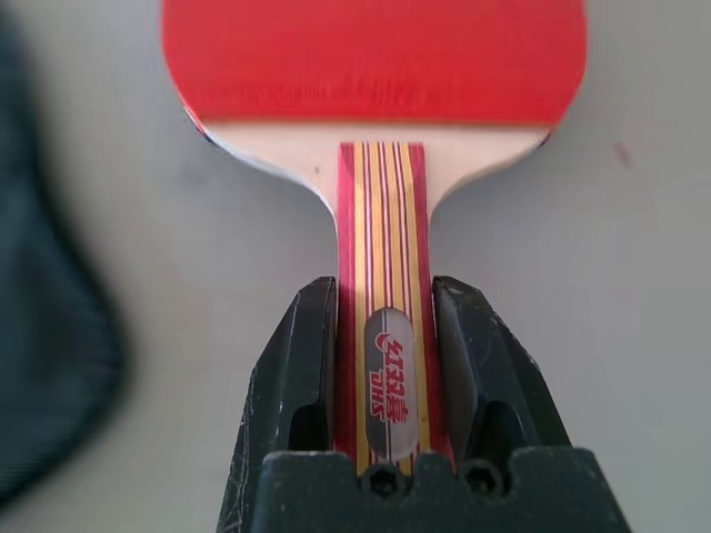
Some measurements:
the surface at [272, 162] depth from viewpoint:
12.7cm
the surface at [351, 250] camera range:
11.4cm
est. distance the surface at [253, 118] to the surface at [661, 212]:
15.2cm
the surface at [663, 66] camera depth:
17.7cm
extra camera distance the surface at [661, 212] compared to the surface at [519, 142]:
3.2cm
